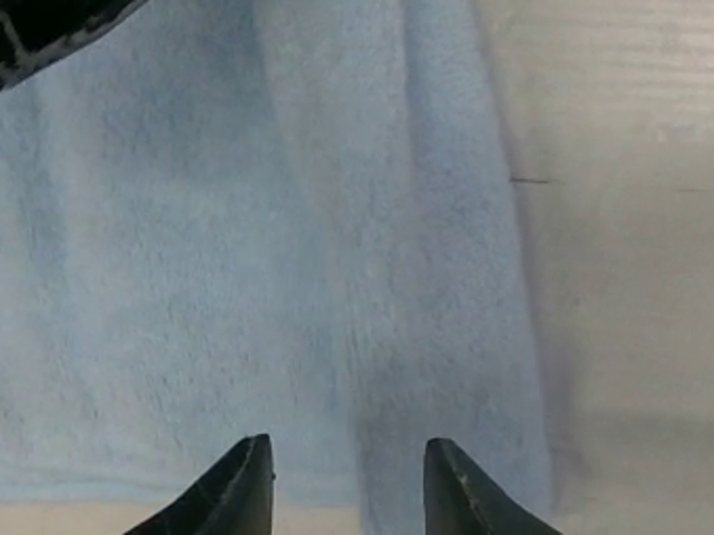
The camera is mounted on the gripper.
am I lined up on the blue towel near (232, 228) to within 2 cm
no
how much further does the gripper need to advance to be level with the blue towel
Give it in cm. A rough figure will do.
8 cm
